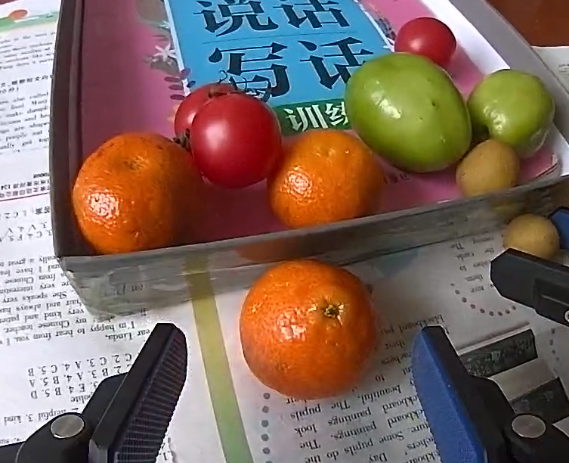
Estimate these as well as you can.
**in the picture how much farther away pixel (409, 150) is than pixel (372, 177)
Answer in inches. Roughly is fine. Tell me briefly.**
The gap is 1 in.

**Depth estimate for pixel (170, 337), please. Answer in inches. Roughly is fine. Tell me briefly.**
About 4 in from the camera.

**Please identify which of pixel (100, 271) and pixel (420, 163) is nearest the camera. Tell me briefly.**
Pretty sure it's pixel (100, 271).

